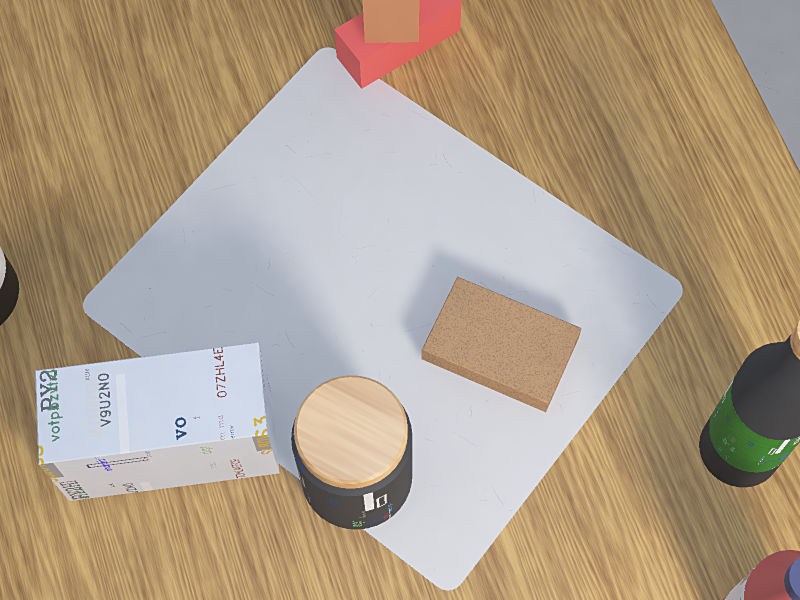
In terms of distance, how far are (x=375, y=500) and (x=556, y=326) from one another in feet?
0.672

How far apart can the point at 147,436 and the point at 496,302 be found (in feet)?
0.927

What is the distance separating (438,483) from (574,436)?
10.7cm

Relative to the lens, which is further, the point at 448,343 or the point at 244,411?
the point at 448,343

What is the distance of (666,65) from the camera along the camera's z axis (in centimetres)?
117.8

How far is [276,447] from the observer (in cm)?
104.6

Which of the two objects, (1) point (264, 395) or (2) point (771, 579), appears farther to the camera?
(1) point (264, 395)

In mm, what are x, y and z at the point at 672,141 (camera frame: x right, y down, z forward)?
(220, -128, 1150)

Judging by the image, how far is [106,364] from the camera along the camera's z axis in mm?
976

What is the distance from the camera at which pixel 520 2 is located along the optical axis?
120.4cm

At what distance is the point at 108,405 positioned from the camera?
3.163ft

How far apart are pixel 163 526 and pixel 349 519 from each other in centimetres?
14.1

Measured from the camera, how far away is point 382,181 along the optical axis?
3.728 feet

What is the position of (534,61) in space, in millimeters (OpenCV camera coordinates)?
(112, -198, 1181)

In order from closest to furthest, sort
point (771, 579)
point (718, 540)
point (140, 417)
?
point (771, 579) < point (140, 417) < point (718, 540)

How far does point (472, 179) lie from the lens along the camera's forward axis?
113.6 cm

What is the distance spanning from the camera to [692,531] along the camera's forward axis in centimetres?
102.5
